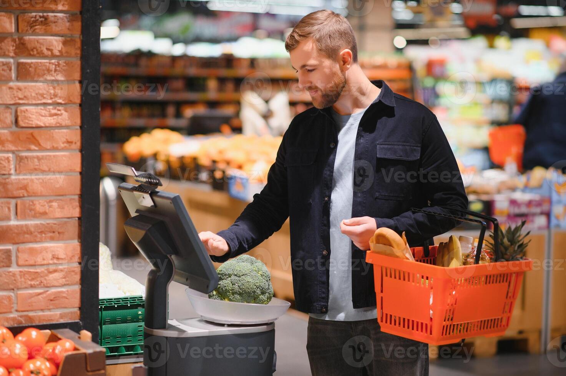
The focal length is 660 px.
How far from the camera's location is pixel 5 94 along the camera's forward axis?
2.02m

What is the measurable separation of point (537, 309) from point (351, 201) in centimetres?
304

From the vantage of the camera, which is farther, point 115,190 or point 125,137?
point 125,137

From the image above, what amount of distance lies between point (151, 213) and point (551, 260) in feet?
12.0

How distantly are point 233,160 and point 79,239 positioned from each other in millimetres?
4082

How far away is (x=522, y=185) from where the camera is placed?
5059 mm

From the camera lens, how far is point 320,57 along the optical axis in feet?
6.73

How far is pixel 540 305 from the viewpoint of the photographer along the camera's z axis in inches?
182

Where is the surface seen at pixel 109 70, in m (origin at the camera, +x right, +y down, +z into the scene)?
(-2.79, -1.89, 10.61)

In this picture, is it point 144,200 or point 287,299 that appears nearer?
point 144,200

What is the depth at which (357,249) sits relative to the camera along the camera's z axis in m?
2.13

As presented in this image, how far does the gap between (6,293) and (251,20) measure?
31.8 feet

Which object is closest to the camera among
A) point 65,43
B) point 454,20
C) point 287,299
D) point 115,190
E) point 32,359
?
point 32,359

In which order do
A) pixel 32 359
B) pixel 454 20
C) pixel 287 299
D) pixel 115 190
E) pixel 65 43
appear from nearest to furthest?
pixel 32 359 < pixel 65 43 < pixel 287 299 < pixel 115 190 < pixel 454 20

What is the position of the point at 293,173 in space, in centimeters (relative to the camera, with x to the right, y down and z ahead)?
(4, -5, 224)

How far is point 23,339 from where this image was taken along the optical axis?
6.16ft

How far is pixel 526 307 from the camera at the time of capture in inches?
181

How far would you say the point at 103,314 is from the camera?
2.20 m

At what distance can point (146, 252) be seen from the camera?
6.07ft

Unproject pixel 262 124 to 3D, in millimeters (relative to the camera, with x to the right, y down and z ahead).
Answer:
(-241, -747, 7785)

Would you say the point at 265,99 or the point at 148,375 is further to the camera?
the point at 265,99

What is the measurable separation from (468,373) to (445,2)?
733 centimetres

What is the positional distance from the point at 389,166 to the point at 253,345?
70 cm
